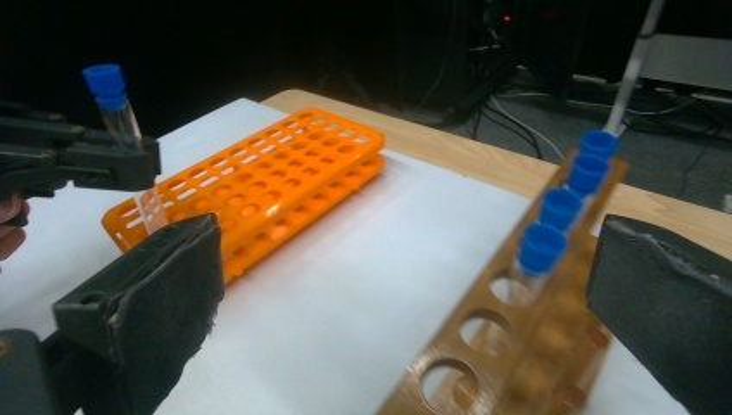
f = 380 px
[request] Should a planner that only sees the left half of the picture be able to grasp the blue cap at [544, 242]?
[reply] No
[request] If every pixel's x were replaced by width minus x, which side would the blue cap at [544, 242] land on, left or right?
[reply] Left
